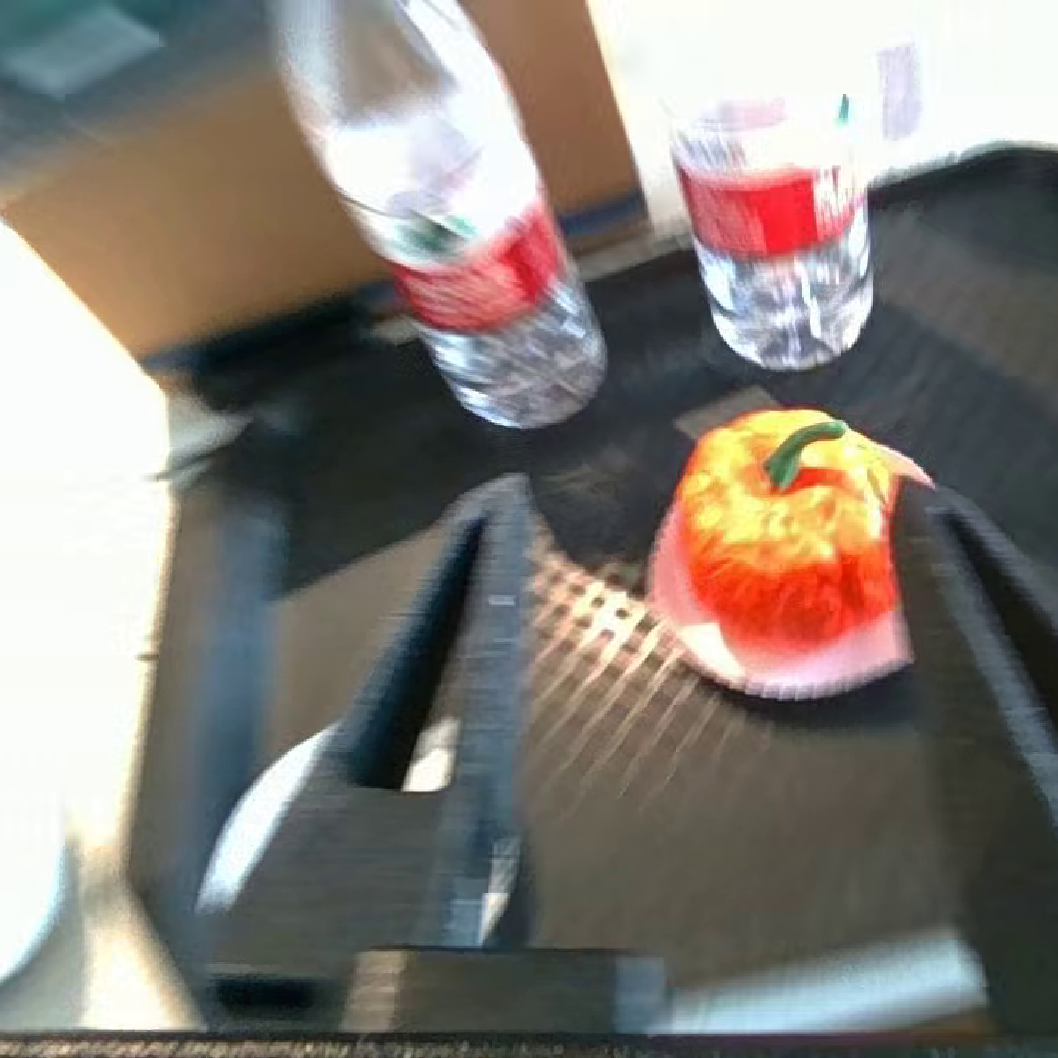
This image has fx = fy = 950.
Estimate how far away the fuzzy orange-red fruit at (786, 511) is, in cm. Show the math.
Real size ≈ 8.2 cm
Edge pixels: (786, 410), (786, 650)
Size in the image = 650 − 410 = 240 px
Depth = focal length × real size / size in the image = 950 × 8.2 / 240 = 32.5 cm
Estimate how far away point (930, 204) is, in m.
0.435
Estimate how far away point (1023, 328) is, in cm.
38.6
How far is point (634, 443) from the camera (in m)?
0.404
